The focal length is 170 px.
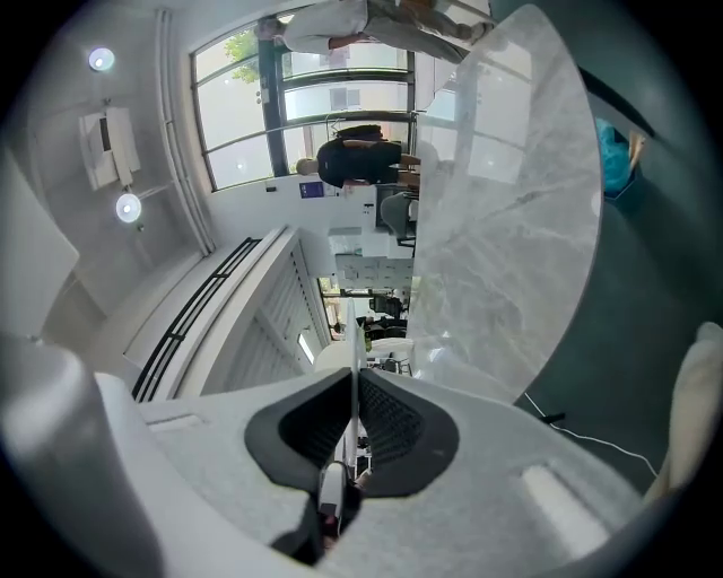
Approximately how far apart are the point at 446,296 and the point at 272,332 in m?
2.77

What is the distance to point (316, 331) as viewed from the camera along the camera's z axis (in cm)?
558.2

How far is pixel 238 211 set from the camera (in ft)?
10.14

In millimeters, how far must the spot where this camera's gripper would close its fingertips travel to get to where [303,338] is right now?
3576

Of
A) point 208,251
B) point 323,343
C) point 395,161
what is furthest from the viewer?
point 323,343

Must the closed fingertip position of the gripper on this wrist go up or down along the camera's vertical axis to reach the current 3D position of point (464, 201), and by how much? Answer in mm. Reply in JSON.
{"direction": "up", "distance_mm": 266}

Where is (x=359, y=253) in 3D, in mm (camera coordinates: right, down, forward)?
(41, -663, 3366)

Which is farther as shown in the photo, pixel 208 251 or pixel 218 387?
pixel 208 251

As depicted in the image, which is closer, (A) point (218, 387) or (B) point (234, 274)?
(A) point (218, 387)

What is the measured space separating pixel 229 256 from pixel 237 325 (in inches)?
81.48

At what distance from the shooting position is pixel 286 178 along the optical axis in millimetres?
2733

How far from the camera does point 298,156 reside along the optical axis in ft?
8.75

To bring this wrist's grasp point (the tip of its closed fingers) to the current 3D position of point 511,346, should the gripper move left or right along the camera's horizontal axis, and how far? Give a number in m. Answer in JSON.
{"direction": "right", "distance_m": 0.270}

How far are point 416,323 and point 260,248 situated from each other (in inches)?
107.55

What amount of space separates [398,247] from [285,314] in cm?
262.9

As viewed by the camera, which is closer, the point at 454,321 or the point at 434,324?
the point at 454,321

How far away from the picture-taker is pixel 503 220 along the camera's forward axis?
9.51 inches

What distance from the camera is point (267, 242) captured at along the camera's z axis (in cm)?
273.1

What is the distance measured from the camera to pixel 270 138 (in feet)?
7.75

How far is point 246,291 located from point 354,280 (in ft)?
7.33

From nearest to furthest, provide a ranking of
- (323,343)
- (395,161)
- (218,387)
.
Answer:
(218,387) < (395,161) < (323,343)

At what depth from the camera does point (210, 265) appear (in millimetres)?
2988

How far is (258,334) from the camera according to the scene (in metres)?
2.42

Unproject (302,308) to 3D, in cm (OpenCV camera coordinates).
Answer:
(-147.0, 58.9, 438.2)

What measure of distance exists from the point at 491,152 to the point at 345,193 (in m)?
3.09

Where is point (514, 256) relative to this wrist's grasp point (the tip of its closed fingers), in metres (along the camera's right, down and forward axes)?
(0.268, -0.103, 0.117)

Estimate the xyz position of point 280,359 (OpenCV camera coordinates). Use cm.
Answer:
(-153.1, 145.6, 308.4)
